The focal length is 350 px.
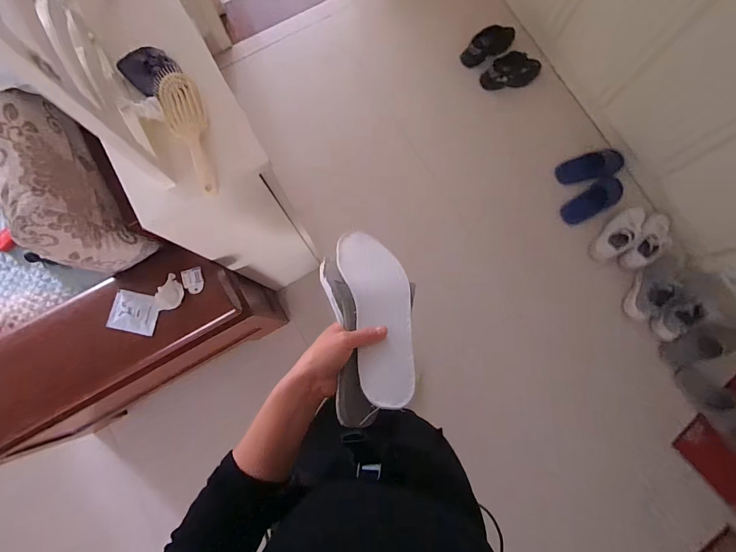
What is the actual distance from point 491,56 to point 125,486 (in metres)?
2.39

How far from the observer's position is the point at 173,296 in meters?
0.82

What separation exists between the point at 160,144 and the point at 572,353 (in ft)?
6.15

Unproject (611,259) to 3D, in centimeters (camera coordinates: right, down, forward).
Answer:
(100.8, -6.6, 145.2)

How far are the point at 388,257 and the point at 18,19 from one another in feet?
1.60

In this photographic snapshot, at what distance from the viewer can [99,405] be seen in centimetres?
128.5

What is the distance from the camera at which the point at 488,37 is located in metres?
1.55

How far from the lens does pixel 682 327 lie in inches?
52.14

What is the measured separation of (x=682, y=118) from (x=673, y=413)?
1152 mm

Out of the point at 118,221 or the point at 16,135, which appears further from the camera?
the point at 118,221

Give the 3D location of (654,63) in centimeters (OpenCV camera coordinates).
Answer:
(103.9, -77.3, 127.6)

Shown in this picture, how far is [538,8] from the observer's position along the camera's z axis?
1.57m

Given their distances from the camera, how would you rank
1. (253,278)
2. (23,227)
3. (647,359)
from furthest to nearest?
(647,359), (253,278), (23,227)

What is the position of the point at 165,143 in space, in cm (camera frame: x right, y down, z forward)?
(-35.2, -23.0, 60.7)

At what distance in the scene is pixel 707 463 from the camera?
1.40 metres

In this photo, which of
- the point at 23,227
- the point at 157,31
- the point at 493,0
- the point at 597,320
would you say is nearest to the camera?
the point at 23,227

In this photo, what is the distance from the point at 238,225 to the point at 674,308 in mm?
1599

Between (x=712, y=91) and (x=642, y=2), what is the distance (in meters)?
0.39

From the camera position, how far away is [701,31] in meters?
1.10

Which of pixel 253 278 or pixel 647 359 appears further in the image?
pixel 647 359

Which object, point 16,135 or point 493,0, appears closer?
point 16,135

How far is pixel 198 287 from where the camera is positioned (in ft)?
2.76

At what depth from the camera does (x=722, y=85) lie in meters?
1.13
